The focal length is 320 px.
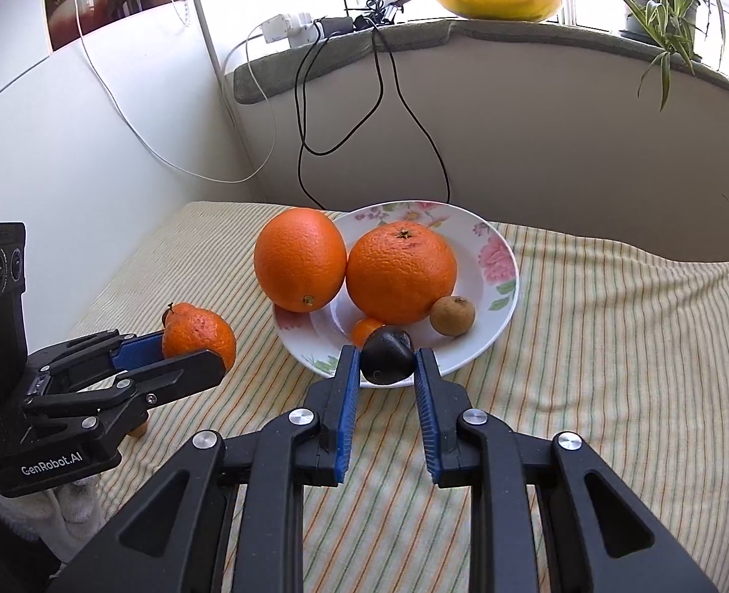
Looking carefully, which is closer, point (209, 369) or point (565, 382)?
point (209, 369)

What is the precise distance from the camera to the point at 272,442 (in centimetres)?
7.0

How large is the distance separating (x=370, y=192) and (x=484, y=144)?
22.4 centimetres

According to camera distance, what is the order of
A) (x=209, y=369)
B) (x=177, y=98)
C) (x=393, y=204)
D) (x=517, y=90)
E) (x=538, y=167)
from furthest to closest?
(x=177, y=98)
(x=538, y=167)
(x=517, y=90)
(x=393, y=204)
(x=209, y=369)

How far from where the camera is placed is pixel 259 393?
215 millimetres

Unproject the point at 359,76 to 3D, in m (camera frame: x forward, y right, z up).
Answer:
(0.378, -0.011, 0.317)

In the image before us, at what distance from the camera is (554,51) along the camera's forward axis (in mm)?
240

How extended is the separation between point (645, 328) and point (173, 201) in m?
0.674

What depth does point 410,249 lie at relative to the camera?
188 millimetres

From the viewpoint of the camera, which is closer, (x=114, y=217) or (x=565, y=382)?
(x=565, y=382)

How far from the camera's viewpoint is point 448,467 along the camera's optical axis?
2.61 inches

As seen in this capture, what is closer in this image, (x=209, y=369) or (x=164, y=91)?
(x=209, y=369)

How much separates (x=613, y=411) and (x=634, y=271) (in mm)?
129

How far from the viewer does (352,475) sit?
162mm

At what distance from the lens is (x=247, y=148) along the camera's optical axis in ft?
1.902

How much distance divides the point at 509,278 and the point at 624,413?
0.123m

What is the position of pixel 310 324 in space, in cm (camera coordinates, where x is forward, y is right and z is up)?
(22.3, -3.8, -2.0)

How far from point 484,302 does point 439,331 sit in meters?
0.040

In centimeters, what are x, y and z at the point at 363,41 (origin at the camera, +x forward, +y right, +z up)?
(33.5, -0.7, 35.2)

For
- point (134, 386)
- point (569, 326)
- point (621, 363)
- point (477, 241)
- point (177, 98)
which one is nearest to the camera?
point (134, 386)

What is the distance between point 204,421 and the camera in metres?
0.203

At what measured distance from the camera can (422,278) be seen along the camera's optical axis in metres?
0.184

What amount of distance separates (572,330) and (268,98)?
0.569 meters
